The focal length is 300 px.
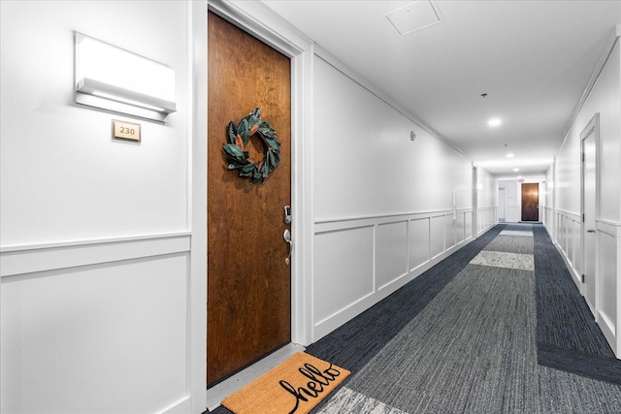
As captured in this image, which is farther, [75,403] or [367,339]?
[367,339]

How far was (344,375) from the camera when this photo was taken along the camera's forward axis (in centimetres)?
192

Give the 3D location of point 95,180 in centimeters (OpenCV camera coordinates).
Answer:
(-87, -11, 122)

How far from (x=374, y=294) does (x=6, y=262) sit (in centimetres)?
291

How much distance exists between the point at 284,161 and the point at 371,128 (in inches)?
53.8

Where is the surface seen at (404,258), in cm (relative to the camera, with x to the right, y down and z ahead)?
(126, 69, 402)

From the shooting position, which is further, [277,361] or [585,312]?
[585,312]

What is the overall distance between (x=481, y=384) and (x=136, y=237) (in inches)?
83.7

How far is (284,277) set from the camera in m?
2.32

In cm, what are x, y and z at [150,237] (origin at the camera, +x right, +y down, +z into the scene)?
(-73, 14, 137)

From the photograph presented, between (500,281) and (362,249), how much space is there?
246 centimetres

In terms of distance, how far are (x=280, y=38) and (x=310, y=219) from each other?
1.33 m

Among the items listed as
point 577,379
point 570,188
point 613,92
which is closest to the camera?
point 577,379

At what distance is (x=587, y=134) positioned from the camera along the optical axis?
326cm

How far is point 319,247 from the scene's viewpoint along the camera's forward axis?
97.6 inches

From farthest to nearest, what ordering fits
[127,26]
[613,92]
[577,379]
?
[613,92] → [577,379] → [127,26]

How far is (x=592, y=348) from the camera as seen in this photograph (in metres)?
2.31

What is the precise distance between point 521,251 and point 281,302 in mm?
6496

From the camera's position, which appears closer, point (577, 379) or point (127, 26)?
point (127, 26)

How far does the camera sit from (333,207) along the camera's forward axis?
8.63ft

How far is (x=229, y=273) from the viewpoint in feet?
6.16

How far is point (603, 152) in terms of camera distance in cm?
266

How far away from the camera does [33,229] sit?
3.52 ft
